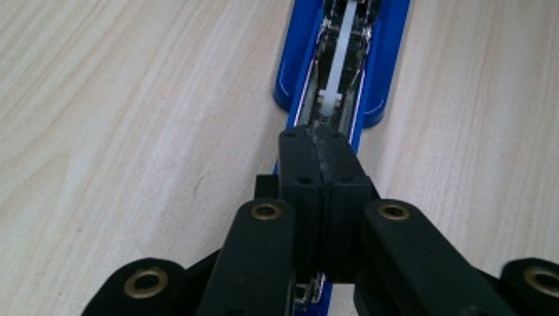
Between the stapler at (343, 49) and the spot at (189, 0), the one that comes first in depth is the stapler at (343, 49).
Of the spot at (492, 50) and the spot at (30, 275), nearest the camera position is the spot at (30, 275).
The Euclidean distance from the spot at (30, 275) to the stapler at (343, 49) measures 144 millimeters.
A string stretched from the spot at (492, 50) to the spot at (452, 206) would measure 86 millimeters.
